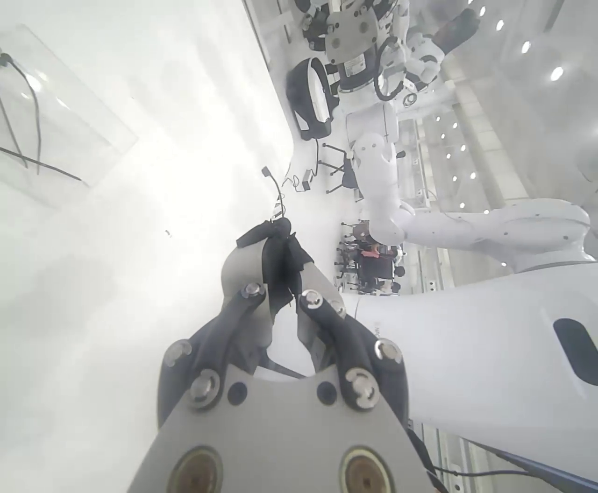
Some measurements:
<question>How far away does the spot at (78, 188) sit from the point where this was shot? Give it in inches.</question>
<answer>8.2 inches.</answer>
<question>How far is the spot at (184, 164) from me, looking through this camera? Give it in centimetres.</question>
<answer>32.1 centimetres from the camera.</answer>
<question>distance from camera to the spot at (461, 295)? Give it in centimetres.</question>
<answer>Somewhere near 36.4 centimetres.</answer>
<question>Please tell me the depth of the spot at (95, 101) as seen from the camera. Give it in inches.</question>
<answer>Roughly 8.8 inches.</answer>
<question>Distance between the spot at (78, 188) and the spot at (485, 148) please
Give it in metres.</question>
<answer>Roughly 6.024 metres in a straight line.</answer>
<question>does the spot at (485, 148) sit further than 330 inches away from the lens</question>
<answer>No</answer>
